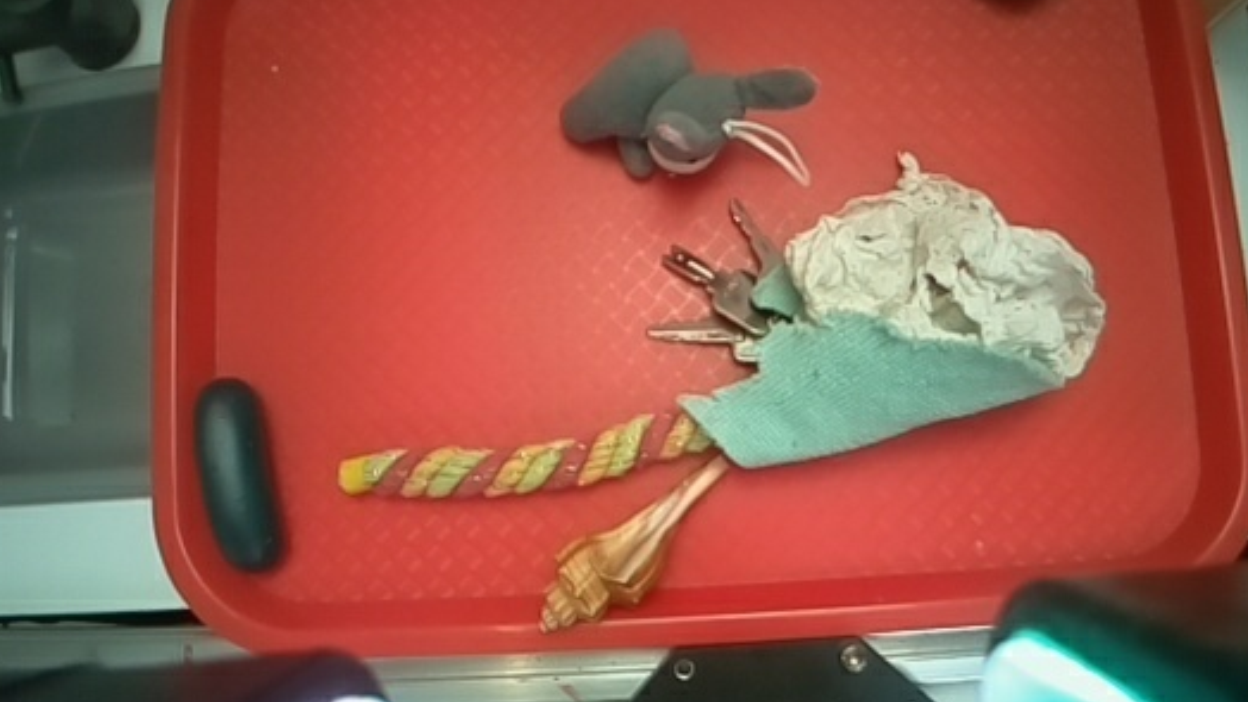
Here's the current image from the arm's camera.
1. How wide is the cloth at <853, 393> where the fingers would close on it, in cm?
Roughly 4.8 cm
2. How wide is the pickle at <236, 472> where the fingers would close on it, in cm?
Roughly 2.5 cm
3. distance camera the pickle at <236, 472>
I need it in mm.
Roughly 279 mm
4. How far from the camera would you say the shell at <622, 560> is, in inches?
Roughly 11.0 in
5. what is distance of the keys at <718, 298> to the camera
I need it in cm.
Roughly 30.0 cm
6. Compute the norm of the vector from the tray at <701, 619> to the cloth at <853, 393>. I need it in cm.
Roughly 9.8 cm
